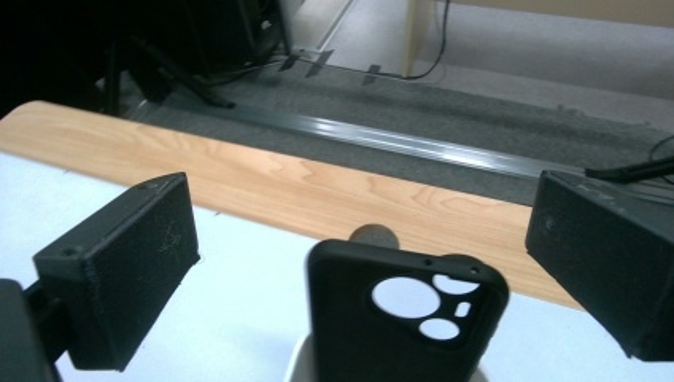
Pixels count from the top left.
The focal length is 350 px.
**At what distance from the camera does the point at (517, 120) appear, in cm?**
130.1cm, roughly.

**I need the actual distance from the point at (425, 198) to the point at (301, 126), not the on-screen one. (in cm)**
About 104.0cm apart.

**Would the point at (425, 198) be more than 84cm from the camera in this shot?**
No

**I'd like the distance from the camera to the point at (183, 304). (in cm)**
Approximately 29.0cm.

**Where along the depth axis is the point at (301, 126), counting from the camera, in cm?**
Close to 133.7cm.

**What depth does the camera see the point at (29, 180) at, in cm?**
Approximately 38.4cm.

